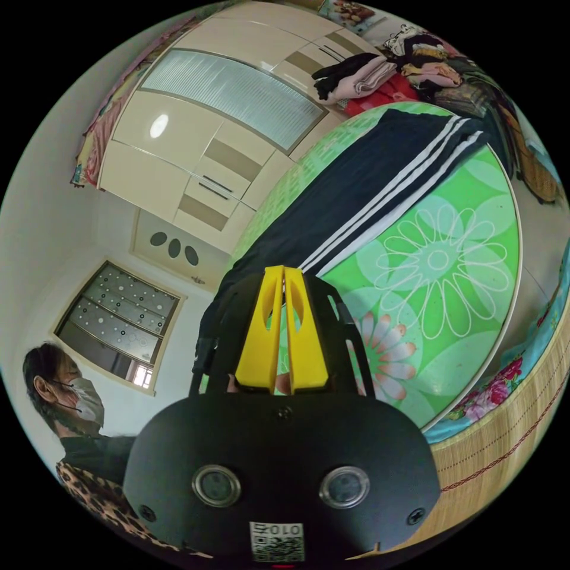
What's the distance to pixel x=276, y=142 from the camera position? [millimeters]
=> Roughly 851 millimetres.
What's the distance to pixel x=246, y=148 from the camera position? [millimeters]
=> Roughly 857 millimetres.
What's the distance to pixel x=408, y=275 from the camera position? [millimeters]
=> Roughly 110 millimetres.
What's the distance to pixel x=181, y=395 from the camera position? [millimeters]
=> Roughly 1522 millimetres.
What's the distance to pixel x=228, y=194 from the camera position? [millimeters]
=> Roughly 1065 millimetres.
What's the distance to pixel x=260, y=184 from the camera position? [millimeters]
=> Roughly 1046 millimetres.
depth of pixel x=280, y=231
[millimeters]
=> Roughly 386 millimetres.
